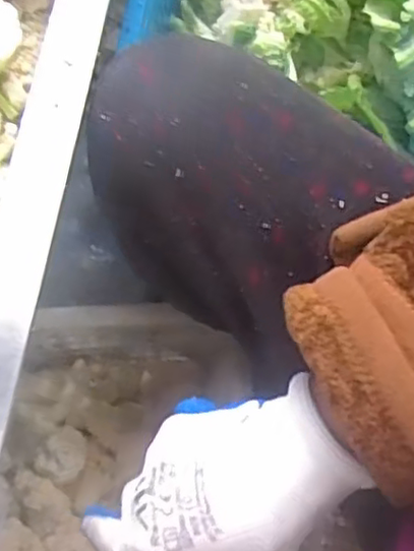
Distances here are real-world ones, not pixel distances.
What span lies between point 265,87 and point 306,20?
0.346 m

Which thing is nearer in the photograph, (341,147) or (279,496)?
(279,496)

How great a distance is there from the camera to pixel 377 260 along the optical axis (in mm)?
323

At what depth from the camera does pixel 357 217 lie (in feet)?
1.169

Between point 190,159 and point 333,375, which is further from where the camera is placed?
point 190,159

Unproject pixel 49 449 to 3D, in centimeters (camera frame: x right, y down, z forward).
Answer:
(-13.1, 14.3, 55.4)

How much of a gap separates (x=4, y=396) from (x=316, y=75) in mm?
523

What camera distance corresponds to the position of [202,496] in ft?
1.108

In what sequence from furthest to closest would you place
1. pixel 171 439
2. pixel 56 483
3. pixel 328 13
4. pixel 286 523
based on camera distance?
pixel 328 13
pixel 56 483
pixel 171 439
pixel 286 523

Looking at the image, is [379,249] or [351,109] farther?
[351,109]

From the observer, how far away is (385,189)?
36.4 centimetres

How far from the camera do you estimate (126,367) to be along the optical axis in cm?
62.1

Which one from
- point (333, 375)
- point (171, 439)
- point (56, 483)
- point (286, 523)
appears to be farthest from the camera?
point (56, 483)

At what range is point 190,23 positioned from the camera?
0.688 m

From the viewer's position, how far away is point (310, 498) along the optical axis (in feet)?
1.060

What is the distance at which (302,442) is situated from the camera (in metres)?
0.328

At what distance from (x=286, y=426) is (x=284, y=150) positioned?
5.54 inches

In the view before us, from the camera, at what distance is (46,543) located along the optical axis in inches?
21.41

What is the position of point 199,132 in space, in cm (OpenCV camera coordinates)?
(-0.4, -7.6, 34.9)

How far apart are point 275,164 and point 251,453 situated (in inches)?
5.80

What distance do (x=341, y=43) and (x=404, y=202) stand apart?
0.393 m

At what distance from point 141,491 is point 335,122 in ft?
0.728

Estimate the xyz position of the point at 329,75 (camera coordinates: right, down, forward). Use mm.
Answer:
(130, -213, 702)
